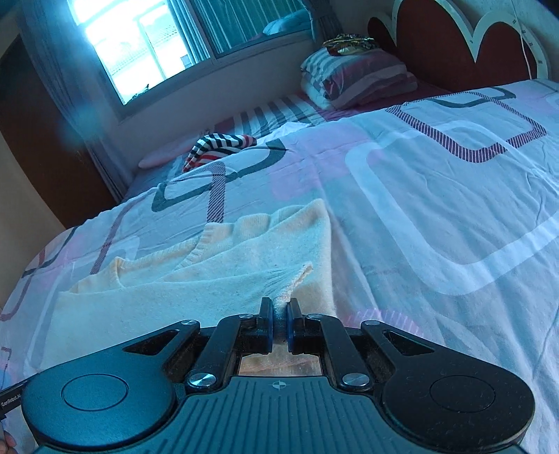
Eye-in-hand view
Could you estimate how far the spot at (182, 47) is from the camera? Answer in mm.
1542 mm
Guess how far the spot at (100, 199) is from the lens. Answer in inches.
75.7 in
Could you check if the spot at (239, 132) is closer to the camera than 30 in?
Nope
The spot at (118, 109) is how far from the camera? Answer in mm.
1575 mm
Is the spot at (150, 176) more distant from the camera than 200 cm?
Nope
